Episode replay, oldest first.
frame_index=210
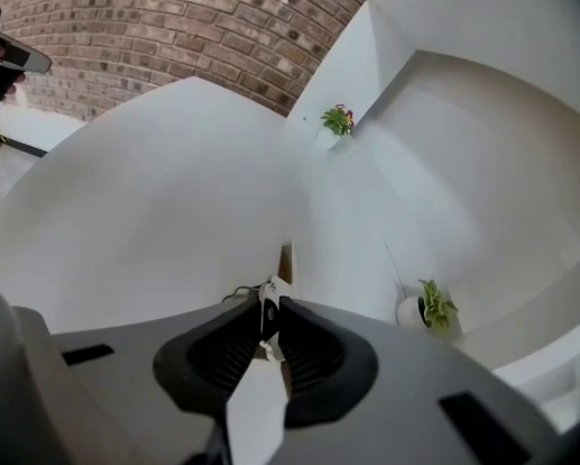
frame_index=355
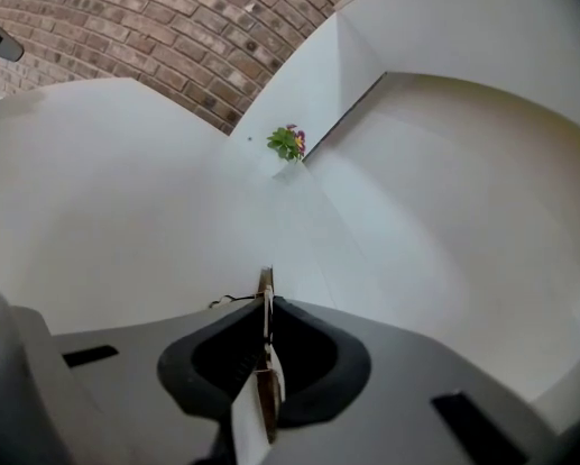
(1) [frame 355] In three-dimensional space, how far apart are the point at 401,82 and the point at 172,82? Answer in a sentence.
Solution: My estimate is 0.786m.
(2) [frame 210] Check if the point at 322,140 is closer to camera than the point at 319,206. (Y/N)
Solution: N
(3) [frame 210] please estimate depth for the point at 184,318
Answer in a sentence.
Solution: It's roughly 0.072m from the lens.
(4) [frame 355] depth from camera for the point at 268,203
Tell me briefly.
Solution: Looks like 0.332m.
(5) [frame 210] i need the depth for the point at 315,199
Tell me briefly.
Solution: Around 0.294m.
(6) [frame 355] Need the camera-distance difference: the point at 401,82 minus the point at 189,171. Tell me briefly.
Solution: About 0.196m further away.
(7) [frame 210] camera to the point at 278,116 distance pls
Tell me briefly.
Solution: 0.505m from the camera.
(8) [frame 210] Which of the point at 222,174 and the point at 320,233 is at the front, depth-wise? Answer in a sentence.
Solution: The point at 222,174 is closer to the camera.
